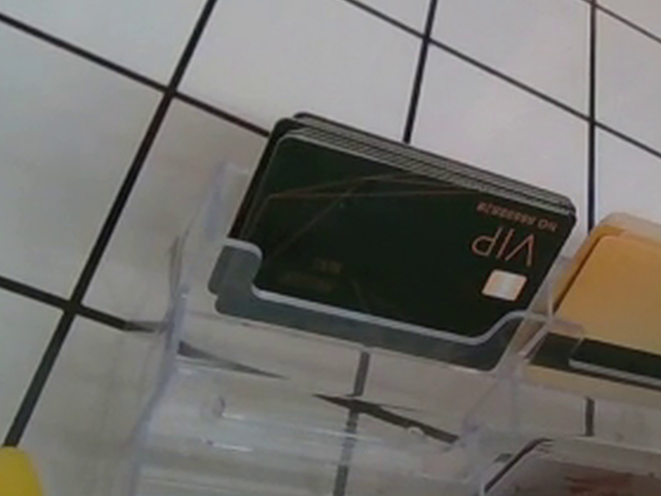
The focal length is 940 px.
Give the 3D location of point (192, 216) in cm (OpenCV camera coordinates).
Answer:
(-4.8, -1.2, 34.9)

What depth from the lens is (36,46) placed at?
1.179ft

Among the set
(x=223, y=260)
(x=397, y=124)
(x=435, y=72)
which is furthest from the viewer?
(x=435, y=72)

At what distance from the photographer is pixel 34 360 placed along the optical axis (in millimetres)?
303

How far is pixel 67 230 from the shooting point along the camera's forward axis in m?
0.327

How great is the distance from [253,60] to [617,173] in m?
0.192

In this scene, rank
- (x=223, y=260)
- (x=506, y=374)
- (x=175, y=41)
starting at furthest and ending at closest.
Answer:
(x=175, y=41), (x=506, y=374), (x=223, y=260)

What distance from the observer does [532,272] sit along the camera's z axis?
0.261m

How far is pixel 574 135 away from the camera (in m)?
0.461

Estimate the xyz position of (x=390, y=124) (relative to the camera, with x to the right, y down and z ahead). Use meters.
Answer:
(0.027, -0.055, 0.413)

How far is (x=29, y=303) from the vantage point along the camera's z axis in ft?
1.019

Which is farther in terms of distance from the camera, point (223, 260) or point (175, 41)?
point (175, 41)

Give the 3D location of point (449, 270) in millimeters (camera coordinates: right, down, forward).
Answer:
(33, 6, 256)

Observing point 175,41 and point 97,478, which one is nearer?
point 97,478

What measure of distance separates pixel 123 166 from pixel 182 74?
0.174ft

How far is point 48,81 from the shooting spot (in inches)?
13.91

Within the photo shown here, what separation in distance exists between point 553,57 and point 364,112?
13.6 cm

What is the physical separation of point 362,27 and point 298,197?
0.221 meters

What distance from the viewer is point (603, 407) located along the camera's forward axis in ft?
0.960

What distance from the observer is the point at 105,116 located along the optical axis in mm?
355

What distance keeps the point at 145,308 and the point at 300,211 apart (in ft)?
0.341

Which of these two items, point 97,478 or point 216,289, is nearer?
point 216,289

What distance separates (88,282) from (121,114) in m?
0.071
